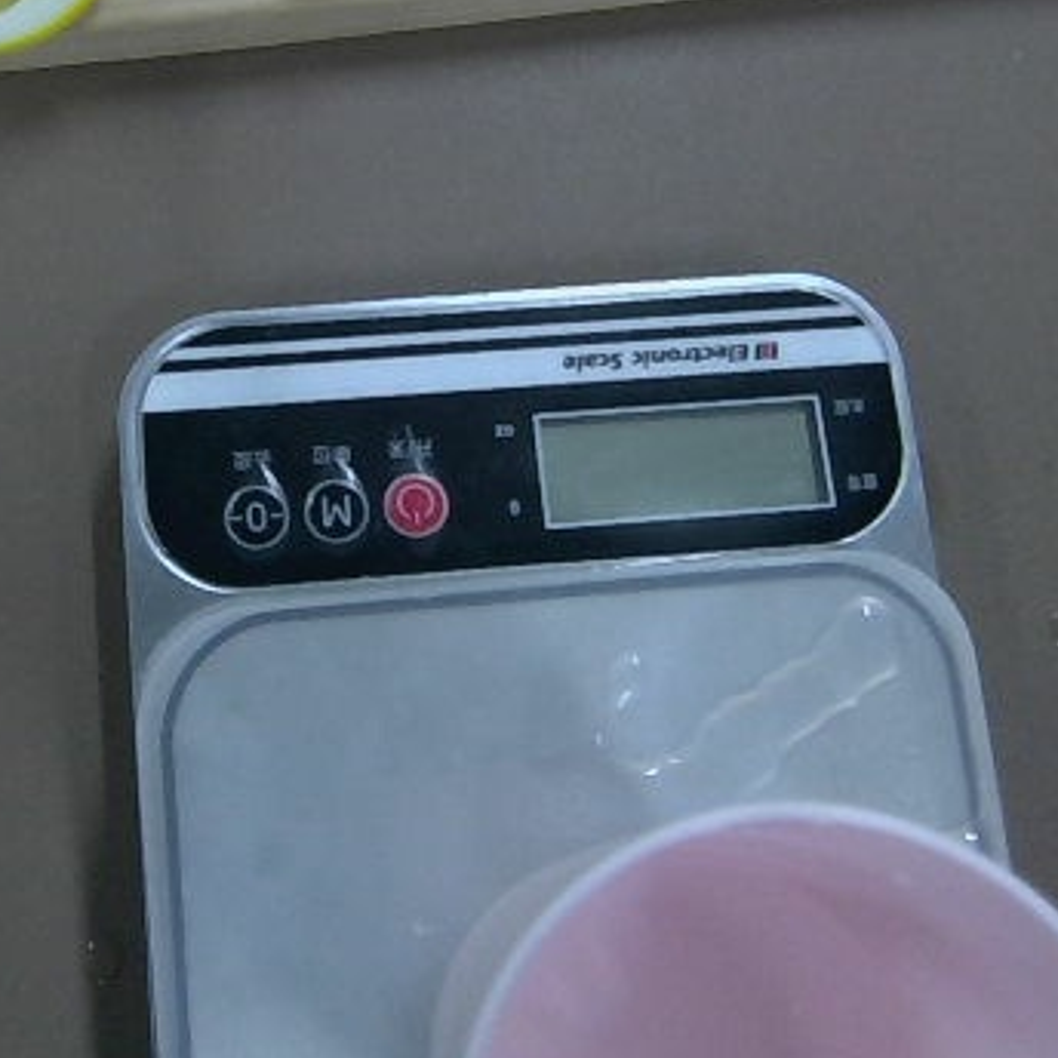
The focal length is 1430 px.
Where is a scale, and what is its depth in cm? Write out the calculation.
Position in the image: (512, 582)
Edges: (137, 724), (972, 666)
Apparent size = sqrt((972 - 137)**2 + (724 - 666)**2) = 837 px
True size ~ 14.2 cm
Depth = focal length * true size / apparent size = 1430 * 14.2 / 837 = 24.3 cm
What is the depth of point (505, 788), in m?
0.236
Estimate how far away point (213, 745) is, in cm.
23.5
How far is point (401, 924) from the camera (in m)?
0.231
